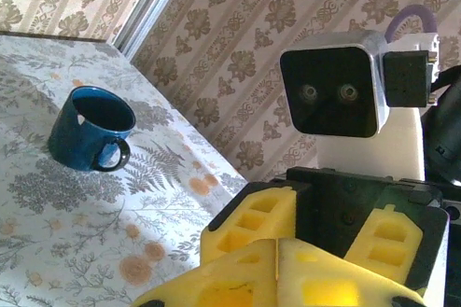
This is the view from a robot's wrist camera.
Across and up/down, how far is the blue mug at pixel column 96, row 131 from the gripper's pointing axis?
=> 21.9 centimeters to the left, then 13.1 centimeters down
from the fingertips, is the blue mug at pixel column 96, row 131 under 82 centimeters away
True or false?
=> true
